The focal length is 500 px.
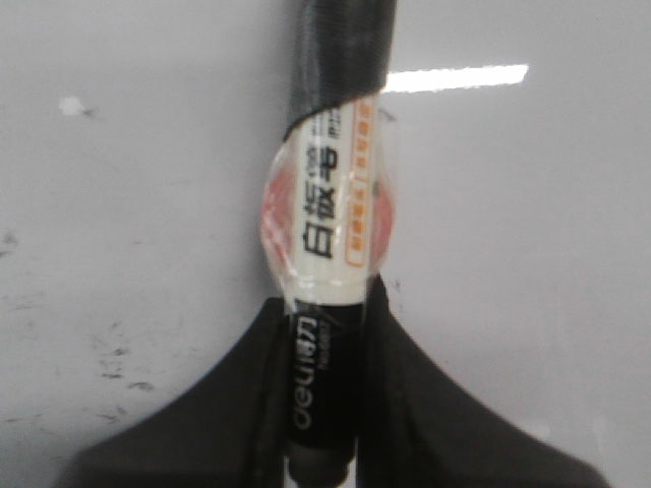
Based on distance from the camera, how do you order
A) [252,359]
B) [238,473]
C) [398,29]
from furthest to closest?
[398,29] → [252,359] → [238,473]

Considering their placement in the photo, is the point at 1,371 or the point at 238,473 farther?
the point at 1,371

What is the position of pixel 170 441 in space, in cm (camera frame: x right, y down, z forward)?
(-1.9, 2.7, 6.1)

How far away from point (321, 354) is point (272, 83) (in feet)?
0.21

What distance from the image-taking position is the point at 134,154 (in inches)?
4.80

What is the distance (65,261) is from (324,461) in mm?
80

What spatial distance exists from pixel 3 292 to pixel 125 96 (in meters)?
0.06

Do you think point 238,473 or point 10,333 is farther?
point 10,333

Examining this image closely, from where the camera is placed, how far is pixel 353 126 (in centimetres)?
9.5

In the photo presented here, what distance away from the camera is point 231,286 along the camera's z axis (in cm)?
12.8

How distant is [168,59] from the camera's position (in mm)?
118

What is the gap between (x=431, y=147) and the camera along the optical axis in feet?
0.40

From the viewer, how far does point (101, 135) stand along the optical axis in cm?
12.1

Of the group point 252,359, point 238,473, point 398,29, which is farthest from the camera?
point 398,29

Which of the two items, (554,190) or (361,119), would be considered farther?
(554,190)

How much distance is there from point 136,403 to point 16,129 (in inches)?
2.99

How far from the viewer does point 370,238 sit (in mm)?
100

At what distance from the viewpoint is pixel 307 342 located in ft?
0.33

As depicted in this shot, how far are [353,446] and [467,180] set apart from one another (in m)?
0.07

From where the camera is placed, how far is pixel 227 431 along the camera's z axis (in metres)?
0.06

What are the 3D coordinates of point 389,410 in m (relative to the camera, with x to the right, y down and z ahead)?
(0.009, 0.028, 0.075)

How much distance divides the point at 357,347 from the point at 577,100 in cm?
7.9

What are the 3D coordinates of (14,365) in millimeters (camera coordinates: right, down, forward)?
(-82, 38, 133)
